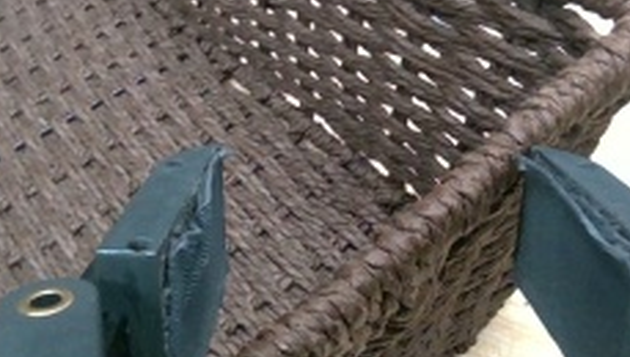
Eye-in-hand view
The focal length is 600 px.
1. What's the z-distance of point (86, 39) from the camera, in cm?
29.3cm.
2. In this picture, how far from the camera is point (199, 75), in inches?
10.9in.
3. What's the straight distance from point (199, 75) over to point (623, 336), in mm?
233mm.
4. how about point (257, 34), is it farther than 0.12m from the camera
Yes.
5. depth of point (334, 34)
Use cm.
22.6cm.
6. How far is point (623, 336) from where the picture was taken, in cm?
7.6cm.
